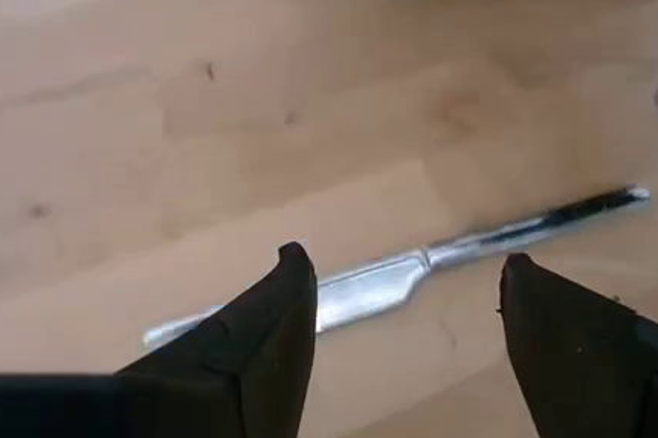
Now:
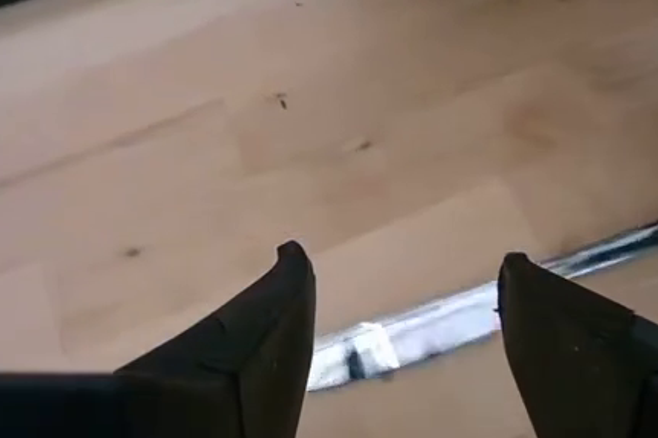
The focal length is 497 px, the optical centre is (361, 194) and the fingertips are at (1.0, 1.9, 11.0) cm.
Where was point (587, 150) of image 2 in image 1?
[502, 138]
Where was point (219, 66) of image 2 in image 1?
[146, 32]
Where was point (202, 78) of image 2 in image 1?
[127, 42]
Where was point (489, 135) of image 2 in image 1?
[412, 119]
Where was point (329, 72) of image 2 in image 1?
[260, 48]
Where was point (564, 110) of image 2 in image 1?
[485, 101]
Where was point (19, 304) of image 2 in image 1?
out of view
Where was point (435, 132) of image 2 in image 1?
[361, 112]
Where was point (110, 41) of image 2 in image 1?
out of view
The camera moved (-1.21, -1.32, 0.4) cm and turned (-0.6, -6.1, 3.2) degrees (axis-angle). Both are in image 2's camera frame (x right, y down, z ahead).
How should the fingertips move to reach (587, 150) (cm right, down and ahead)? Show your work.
In image 1: (502, 138)
Lens distortion: small
Corrected for the turn = (502, 138) rotated by (0.6, 6.1, -3.2) degrees = (558, 121)
Parallax in x = 558 - 587 = -29 px
Pixels from centre = 558 - 361 = 197 px
Depth = (focal length × move right - pixels from centre × move ahead) / parallax = (497 × (-1.21) - 197 × 0.4) / (-29) = (-601.37 - 78.8) / (-29) = -680.17 / (-29) = 23.5 cm
Right of the camera = (x - centre x) × depth / focal length = (587 - 361) × 23.5 / 497 = 10.7 cm
Down from the camera = (y - centre y) × depth / focal length = (150 - 194) × 23.5 / 497 = -2.1 cm
Offset = (right, down, depth) - fingertips = (10.7, -2.1, 23.5) - (1.0, 1.9, 11.0) = (9.7, -4.0, 12.5) cm
Between the fingers? no
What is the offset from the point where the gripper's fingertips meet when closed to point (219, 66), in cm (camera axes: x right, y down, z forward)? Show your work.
In image 1: (146, 32)
Lens distortion: small
Corrected for the turn = (146, 32) rotated by (0.6, 6.1, -3.2) degrees = (197, 43)
Parallax in y = 43 - 66 = -23 px
Pixels from centre = 43 - 194 = -151 px
Depth = (focal length × move down - pixels from centre × move ahead) / parallax = (497 × (-1.32) - (-151) × 0.4) / (-23) = (-656.04 - (-60.4)) / (-23) = -595.64 / (-23) = 25.9 cm
Right of the camera = (x - centre x) × depth / focal length = (219 - 361) × 25.9 / 497 = -7.4 cm
Down from the camera = (y - centre y) × depth / focal length = (66 - 194) × 25.9 / 497 = -6.7 cm
Offset = (right, down, depth) - fingertips = (-7.4, -6.7, 25.9) - (1.0, 1.9, 11.0) = (-8.4, -8.6, 14.9) cm
Between the fingers? no
